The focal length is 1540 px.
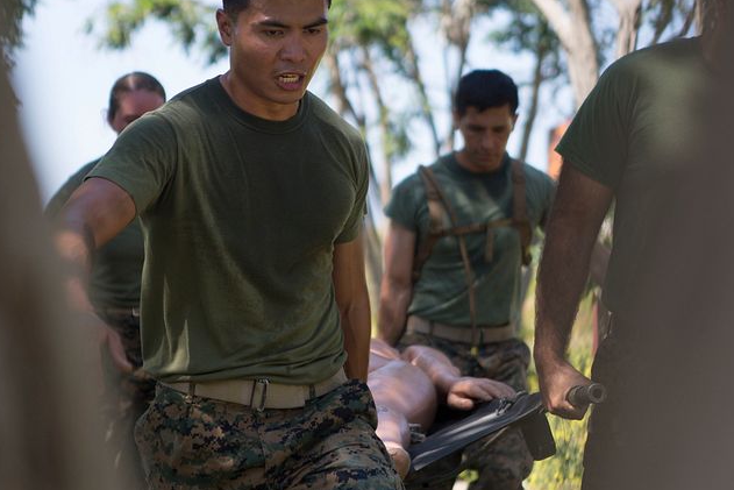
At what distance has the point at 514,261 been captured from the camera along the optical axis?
22.0 ft

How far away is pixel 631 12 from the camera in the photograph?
38.6 feet

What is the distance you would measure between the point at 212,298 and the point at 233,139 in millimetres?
394

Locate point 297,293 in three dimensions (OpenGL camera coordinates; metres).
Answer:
(-0.17, -0.12, -3.82)

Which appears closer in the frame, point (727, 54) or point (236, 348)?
point (727, 54)

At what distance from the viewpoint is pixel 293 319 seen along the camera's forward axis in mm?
3813

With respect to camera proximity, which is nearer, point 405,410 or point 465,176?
point 405,410

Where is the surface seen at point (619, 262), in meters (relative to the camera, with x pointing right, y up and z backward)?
(0.63, -0.04, -3.85)

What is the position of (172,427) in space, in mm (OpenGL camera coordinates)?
(-482, -453, -3825)

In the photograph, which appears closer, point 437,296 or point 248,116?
point 248,116

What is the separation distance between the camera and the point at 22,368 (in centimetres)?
131

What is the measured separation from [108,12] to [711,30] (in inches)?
795

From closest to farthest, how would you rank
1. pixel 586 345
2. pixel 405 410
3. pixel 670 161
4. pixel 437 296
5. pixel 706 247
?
pixel 706 247 → pixel 670 161 → pixel 405 410 → pixel 437 296 → pixel 586 345

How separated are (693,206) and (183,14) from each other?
64.8 ft

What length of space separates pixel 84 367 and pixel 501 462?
4.75 meters

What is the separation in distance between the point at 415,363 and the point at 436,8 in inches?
797

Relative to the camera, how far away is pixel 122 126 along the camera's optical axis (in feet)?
21.9

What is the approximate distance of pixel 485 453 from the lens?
5.79m

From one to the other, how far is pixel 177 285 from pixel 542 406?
3.94ft

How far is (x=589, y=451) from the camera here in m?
3.78

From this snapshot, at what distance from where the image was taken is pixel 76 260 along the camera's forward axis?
280cm

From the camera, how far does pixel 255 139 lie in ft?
12.5

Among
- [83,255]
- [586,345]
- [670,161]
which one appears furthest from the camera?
[586,345]
